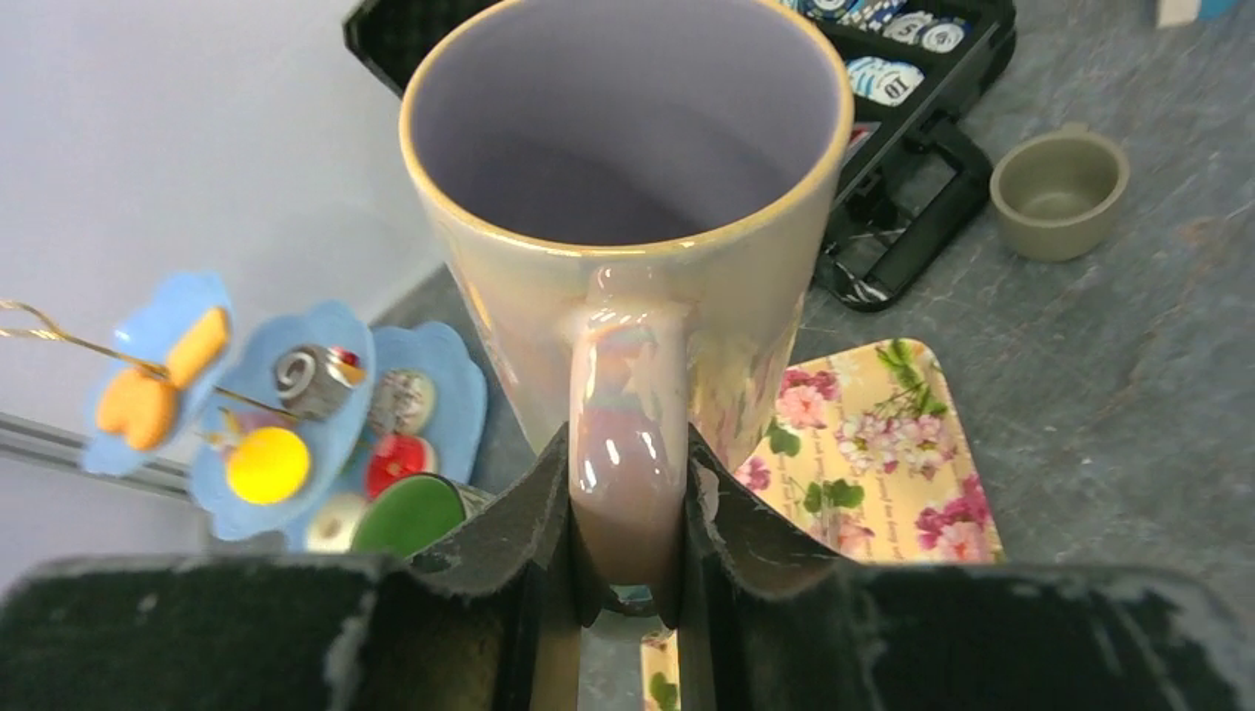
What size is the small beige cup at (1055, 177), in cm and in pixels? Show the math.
Physical span ≈ 7.4 cm
Edge pixels: (1038, 136), (1087, 250)
Span in pixels = sqrt((1087 - 1038)^2 + (250 - 136)^2) = 124 px
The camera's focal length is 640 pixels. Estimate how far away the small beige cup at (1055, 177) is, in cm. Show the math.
Depth = focal length * physical span / span in pixels = 640 * 7.4 / 124 = 38.2 cm
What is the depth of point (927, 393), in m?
0.394
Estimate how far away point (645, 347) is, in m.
0.108
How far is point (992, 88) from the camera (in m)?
0.470
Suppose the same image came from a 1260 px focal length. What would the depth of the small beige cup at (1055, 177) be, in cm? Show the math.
Depth = focal length * physical span / span in pixels = 1260 * 7.4 / 124 = 75.2 cm
